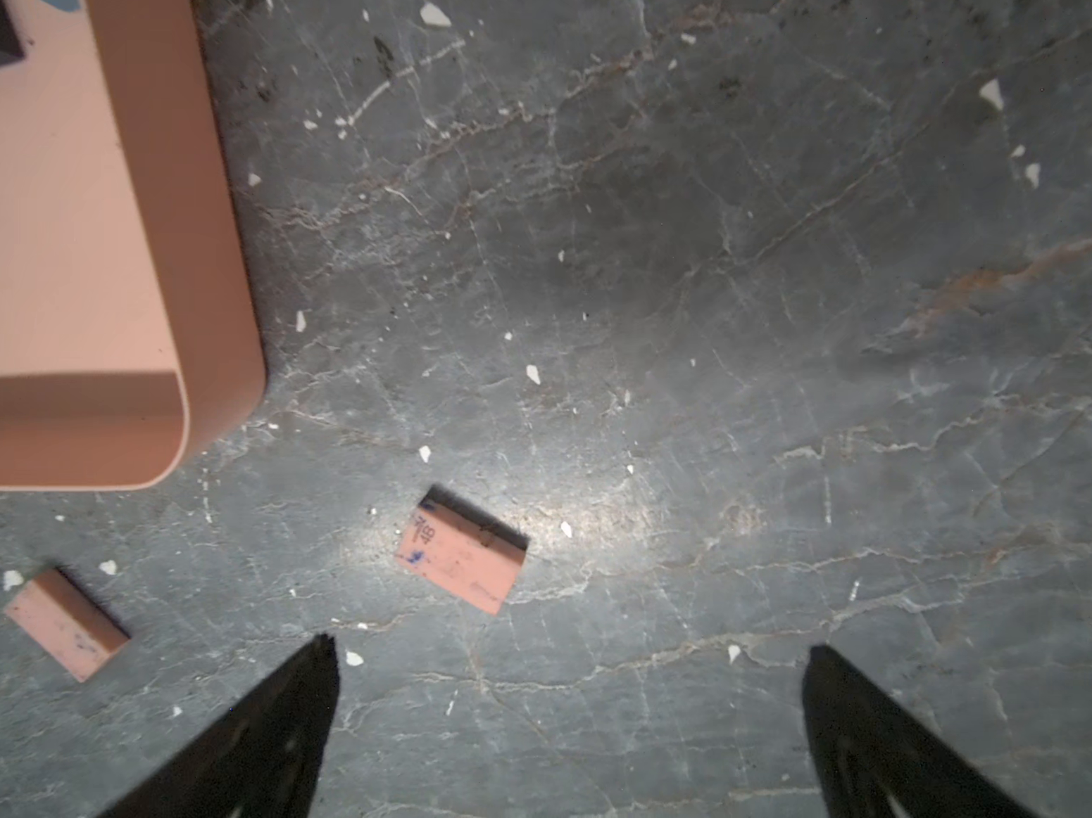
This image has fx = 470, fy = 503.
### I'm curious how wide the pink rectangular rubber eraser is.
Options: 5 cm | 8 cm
5 cm

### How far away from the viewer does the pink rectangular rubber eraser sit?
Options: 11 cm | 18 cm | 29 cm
18 cm

